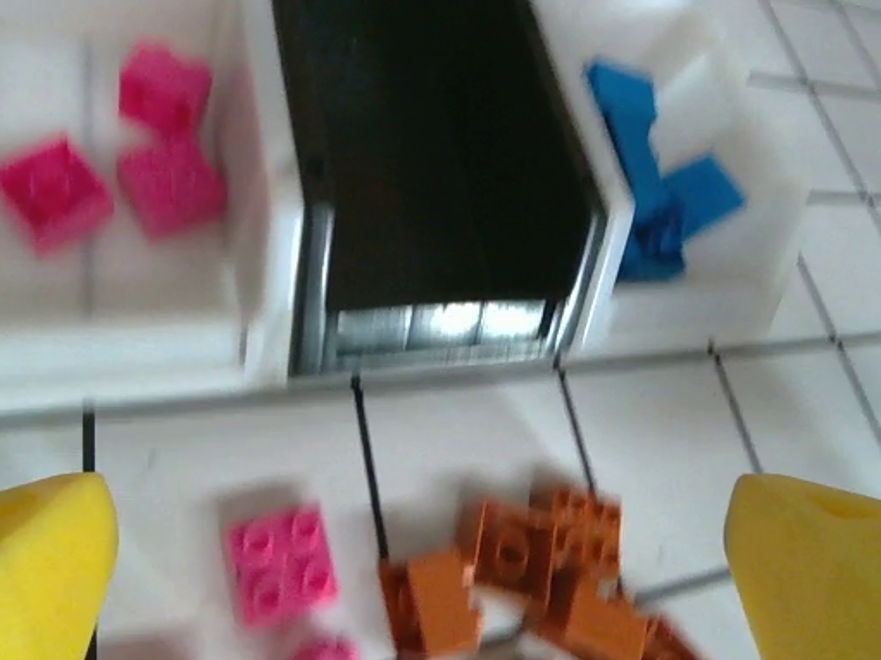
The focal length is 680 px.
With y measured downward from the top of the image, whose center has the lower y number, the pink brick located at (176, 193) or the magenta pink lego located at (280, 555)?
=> the pink brick
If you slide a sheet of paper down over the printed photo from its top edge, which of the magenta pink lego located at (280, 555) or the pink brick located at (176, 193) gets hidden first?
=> the pink brick
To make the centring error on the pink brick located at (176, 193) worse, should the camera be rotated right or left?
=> right
